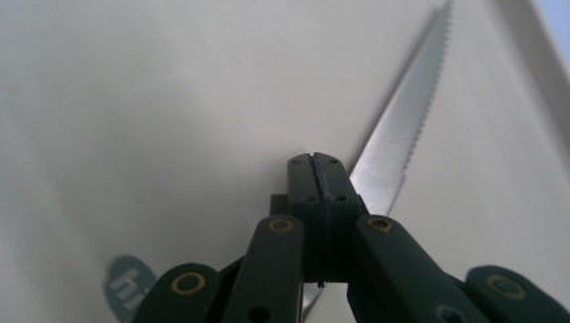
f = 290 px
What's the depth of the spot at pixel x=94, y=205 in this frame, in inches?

Looks like 4 in.

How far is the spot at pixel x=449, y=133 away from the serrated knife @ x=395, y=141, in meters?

It's about 0.02 m.

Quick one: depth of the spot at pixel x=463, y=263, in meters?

Close to 0.12 m.

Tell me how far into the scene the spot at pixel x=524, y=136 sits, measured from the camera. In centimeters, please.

Its depth is about 12 cm.

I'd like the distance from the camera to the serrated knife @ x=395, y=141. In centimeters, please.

12 cm or so.

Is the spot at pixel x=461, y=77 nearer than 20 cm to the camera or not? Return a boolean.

true

